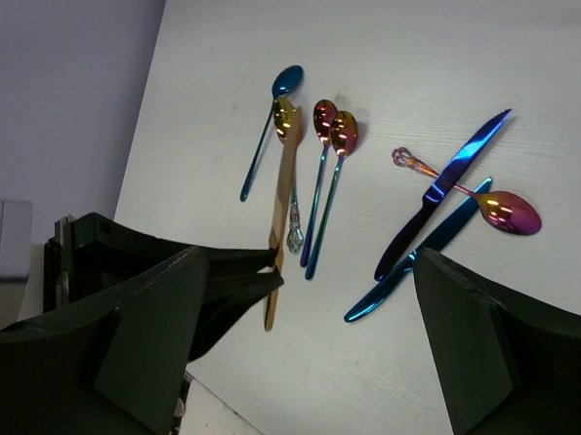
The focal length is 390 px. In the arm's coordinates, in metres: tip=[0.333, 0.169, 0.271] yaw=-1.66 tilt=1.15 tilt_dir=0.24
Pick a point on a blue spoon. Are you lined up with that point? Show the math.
Blue spoon: at (288, 80)
Going straight down, the gripper lands at: (476, 265)
Offset right in the image ≈ -0.219 m
Offset up in the image ≈ 0.252 m
Image right, in the arm's axes = (cos(yaw), sin(yaw)) = (cos(-1.66), sin(-1.66)) = (-0.089, -0.996)
Image up, in the arm's axes = (-sin(yaw), cos(yaw)) = (0.996, -0.089)
Move = offset right × image right + offset up × image up = -0.219 × (-0.089, -0.996) + 0.252 × (0.996, -0.089) = (0.270, 0.196) m
New position = tip + move = (0.333, 0.169) + (0.270, 0.196) = (0.603, 0.365) m
Length of the move = √(0.270² + 0.196²) = 0.334 m
Lined up (within 0.02 m)? 0.334 ≥ 0.02, so no
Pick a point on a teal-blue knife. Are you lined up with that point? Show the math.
Teal-blue knife: at (446, 231)
Going straight down, the gripper lands at: (476, 265)
Offset right in the image ≈ -0.025 m
Offset up in the image ≈ 0.034 m
Image right, in the arm's axes = (cos(yaw), sin(yaw)) = (cos(-1.66), sin(-1.66)) = (-0.089, -0.996)
Image up, in the arm's axes = (-sin(yaw), cos(yaw)) = (0.996, -0.089)
Move = offset right × image right + offset up × image up = -0.025 × (-0.089, -0.996) + 0.034 × (0.996, -0.089) = (0.036, 0.022) m
New position = tip + move = (0.333, 0.169) + (0.036, 0.022) = (0.369, 0.191) m
Length of the move = √(0.036² + 0.022²) = 0.042 m
Lined up (within 0.02 m)? 0.042 ≥ 0.02, so no
